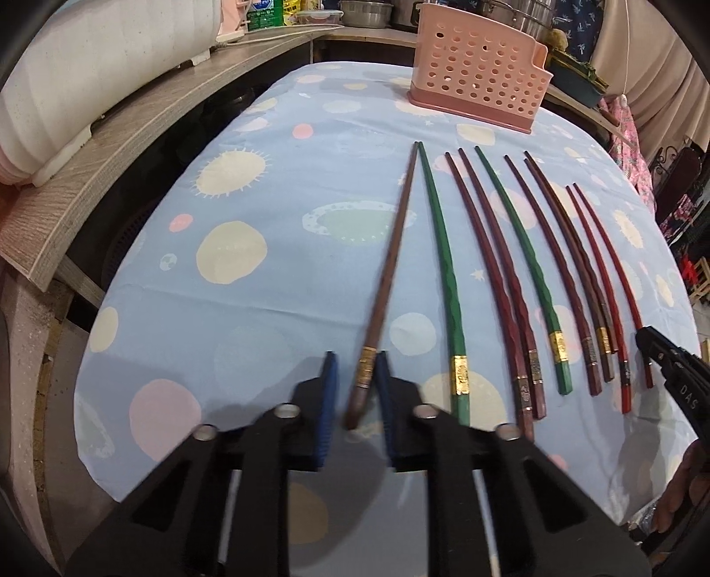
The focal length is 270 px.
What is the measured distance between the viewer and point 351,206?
181 mm

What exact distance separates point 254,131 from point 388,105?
6.34 inches

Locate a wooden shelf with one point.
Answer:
(111, 147)

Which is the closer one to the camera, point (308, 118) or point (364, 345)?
point (364, 345)

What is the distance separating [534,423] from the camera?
11.2 centimetres

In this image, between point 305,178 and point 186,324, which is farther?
point 305,178

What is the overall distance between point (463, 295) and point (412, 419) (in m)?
0.093

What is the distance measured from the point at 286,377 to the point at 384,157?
7.36 inches

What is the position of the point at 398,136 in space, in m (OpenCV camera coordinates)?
(0.041, -0.147, 0.234)

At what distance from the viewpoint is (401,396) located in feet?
0.301

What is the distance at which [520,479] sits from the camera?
4.5 centimetres

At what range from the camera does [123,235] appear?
0.395 m

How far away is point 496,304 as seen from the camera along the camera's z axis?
148mm

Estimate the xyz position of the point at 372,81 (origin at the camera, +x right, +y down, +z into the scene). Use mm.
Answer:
(24, -310, 325)

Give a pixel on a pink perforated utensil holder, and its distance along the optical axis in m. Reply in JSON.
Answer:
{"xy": [479, 84], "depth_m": 0.242}

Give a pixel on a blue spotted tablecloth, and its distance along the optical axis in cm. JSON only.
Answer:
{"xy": [266, 310], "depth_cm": 14.0}

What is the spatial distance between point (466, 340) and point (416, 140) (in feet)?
0.638

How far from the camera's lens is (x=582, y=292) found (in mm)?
156

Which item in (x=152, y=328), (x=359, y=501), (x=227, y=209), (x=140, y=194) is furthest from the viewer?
(x=140, y=194)

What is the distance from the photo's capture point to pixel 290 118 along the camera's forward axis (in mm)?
246
